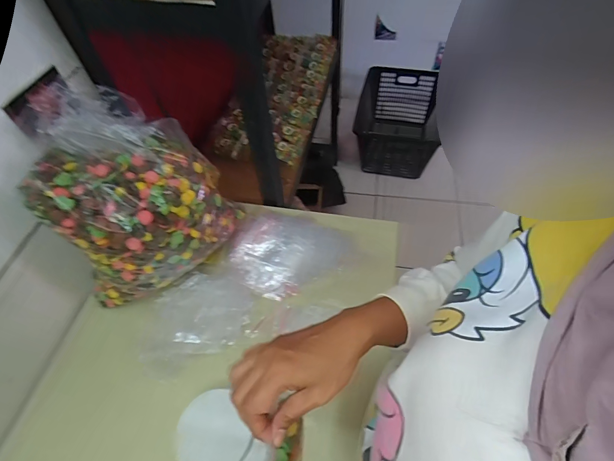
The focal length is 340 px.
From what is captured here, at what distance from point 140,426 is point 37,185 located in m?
0.40

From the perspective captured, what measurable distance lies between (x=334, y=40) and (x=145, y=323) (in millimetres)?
1166

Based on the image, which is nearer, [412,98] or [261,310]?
[261,310]

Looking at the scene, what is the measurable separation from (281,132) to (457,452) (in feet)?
2.97

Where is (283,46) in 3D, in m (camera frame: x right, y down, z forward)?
(-0.084, -0.664, 1.236)

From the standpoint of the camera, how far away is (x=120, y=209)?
1.646 feet

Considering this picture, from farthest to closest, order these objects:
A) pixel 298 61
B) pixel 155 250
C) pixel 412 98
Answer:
1. pixel 412 98
2. pixel 298 61
3. pixel 155 250

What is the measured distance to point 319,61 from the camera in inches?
46.65

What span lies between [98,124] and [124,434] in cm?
47.9

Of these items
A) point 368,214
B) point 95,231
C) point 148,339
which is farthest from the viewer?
point 368,214

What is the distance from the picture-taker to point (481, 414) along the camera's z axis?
0.20 meters

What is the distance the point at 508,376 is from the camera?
8.04 inches

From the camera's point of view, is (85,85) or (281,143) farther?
(281,143)

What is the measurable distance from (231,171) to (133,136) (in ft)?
1.55

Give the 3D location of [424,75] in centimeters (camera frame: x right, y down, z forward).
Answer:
(61.4, -81.1, 178.4)

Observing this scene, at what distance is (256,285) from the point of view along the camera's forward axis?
66.5 centimetres

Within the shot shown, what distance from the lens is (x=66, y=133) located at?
1.600 ft

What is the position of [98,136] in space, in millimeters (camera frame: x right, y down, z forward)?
(-300, -135, 492)

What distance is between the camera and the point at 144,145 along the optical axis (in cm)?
51.6

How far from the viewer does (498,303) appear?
24.7cm

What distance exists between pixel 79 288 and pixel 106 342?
0.11 meters

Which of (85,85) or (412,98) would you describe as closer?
(85,85)

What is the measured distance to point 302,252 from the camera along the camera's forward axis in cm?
68.9
